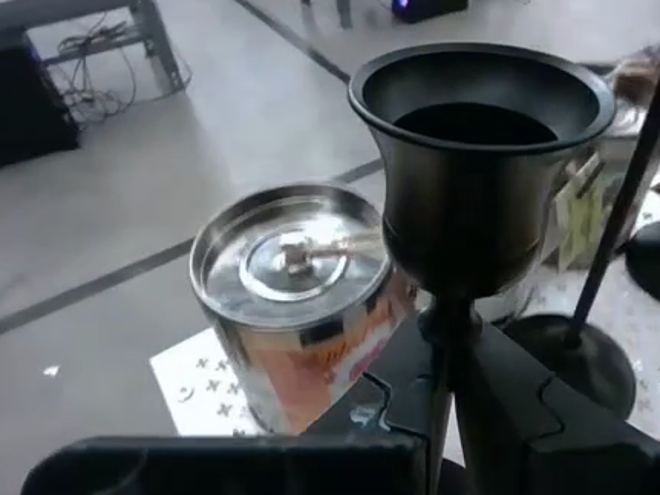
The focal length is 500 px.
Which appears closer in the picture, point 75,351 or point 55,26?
point 75,351

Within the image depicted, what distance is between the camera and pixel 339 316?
16.7 cm

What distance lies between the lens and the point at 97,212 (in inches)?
85.85

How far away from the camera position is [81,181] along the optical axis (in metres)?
2.359

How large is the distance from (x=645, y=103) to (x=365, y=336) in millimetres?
187

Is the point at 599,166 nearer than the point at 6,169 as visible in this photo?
Yes

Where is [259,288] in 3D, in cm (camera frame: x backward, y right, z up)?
(-18.0, -2.4, -1.5)

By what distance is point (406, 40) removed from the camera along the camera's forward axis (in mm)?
2923

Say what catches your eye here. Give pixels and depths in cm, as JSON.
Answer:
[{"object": "orange label", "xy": [307, 377], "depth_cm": 18.5}]

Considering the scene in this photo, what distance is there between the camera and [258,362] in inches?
7.11

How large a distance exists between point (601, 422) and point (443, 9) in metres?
3.487

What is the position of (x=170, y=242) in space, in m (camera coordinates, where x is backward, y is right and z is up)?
(-1.966, -0.591, 0.016)

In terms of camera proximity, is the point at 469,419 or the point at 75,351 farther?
the point at 75,351

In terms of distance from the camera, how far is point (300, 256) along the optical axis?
191mm

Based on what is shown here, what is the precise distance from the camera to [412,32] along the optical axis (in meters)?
3.003

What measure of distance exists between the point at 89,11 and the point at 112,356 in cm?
175.4

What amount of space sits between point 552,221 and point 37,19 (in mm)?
2781

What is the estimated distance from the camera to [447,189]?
70 millimetres
